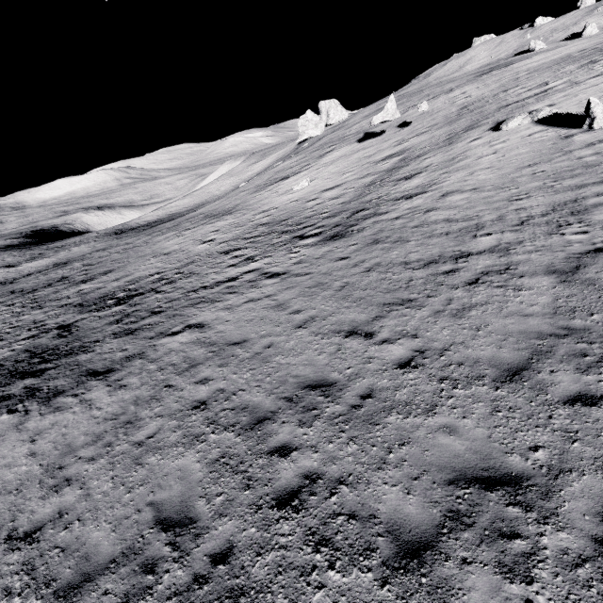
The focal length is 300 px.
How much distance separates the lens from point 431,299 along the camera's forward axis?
378 inches

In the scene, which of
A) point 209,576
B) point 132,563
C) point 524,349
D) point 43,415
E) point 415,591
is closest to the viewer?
point 415,591

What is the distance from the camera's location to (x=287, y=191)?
104 ft

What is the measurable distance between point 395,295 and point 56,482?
36.0 ft

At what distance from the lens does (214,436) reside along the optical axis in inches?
293

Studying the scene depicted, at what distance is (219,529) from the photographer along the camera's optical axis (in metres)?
5.48

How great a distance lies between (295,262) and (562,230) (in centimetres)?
1086

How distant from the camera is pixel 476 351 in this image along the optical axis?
7230 millimetres

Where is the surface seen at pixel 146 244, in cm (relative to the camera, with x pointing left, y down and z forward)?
(1852, -681, 3603)

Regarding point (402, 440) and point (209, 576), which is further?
point (402, 440)

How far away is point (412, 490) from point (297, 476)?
2137mm

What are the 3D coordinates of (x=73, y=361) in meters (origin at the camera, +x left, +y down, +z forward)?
(10.40, 2.72, 13.73)

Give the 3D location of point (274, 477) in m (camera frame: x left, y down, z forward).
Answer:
(0.54, 3.53, 6.05)

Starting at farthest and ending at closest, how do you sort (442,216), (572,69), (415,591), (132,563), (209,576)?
(572,69) → (442,216) → (132,563) → (209,576) → (415,591)

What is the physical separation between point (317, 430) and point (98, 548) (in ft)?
15.7

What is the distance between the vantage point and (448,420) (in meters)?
5.98

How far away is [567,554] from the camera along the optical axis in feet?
12.8

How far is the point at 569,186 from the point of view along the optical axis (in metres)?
12.5

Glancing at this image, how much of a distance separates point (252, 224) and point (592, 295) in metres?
22.8

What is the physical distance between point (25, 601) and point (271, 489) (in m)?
4.67

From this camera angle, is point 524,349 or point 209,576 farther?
point 524,349

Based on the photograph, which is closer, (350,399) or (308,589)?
(308,589)

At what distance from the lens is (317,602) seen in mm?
4223
